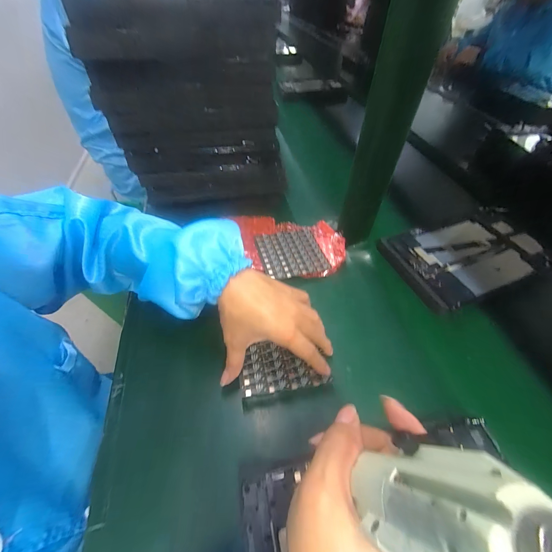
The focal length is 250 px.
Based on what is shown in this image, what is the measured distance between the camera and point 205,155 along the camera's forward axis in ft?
1.335

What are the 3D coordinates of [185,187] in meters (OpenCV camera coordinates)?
(-0.153, -0.150, 0.431)

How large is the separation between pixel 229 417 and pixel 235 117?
413mm

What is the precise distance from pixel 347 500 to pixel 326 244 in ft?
1.134

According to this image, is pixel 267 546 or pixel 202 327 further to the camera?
pixel 202 327

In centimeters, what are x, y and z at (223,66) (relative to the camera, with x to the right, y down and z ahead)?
(-7.0, -27.9, 33.9)

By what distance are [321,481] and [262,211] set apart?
0.428 m

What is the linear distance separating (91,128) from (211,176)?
693mm

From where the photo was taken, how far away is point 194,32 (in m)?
0.310

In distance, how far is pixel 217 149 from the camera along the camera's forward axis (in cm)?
40.4

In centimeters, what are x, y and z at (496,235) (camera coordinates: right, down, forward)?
(37.4, -6.9, 43.2)

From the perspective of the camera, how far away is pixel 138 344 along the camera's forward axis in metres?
0.318

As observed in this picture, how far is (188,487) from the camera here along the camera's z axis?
0.813ft

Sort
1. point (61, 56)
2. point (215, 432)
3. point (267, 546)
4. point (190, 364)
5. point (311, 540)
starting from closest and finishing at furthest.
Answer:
1. point (311, 540)
2. point (267, 546)
3. point (215, 432)
4. point (190, 364)
5. point (61, 56)

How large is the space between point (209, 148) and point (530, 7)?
4.619 feet

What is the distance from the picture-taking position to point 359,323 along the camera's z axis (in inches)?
14.32

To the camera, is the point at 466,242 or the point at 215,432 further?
the point at 466,242

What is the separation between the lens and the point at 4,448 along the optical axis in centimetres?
19.2

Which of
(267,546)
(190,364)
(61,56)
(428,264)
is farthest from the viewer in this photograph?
(61,56)

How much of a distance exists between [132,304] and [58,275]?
8.1 centimetres

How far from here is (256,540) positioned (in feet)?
0.658

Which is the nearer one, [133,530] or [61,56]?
[133,530]

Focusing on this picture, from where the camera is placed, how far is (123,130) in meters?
0.359
